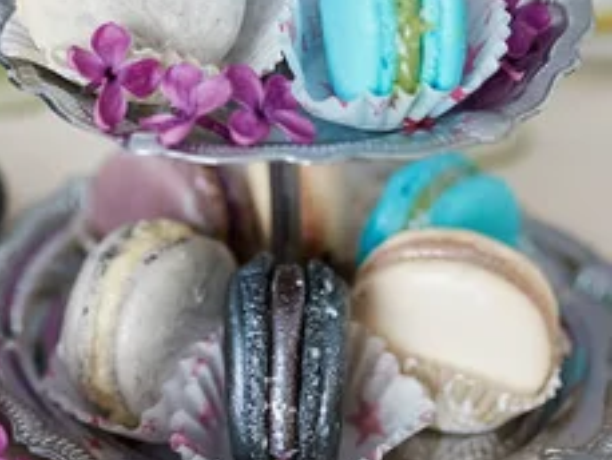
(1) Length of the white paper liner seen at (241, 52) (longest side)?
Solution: The estimated length of the white paper liner seen at (241, 52) is 63 mm.
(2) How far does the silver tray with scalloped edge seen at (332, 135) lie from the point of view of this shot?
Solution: The camera sees the silver tray with scalloped edge seen at (332, 135) at a depth of 571 mm.
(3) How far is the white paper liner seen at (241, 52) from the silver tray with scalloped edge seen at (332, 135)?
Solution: The white paper liner seen at (241, 52) and the silver tray with scalloped edge seen at (332, 135) sit about 33 mm from each other.
